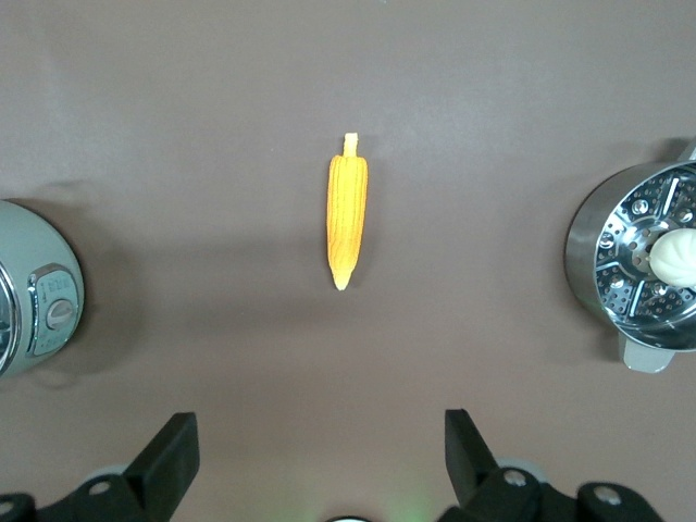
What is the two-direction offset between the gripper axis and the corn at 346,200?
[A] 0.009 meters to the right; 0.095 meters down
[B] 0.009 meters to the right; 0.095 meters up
B

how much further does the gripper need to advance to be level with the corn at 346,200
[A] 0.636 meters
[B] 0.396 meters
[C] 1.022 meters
B

